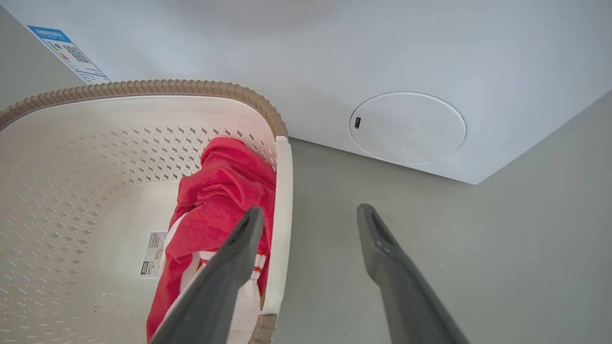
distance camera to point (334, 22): 14.4 cm
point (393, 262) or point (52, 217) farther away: point (52, 217)
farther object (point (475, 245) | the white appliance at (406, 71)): point (475, 245)
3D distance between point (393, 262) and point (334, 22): 14.3 cm
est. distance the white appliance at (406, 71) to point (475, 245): 20.8 cm
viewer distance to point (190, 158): 25.5 cm
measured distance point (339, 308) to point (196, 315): 21.4 cm
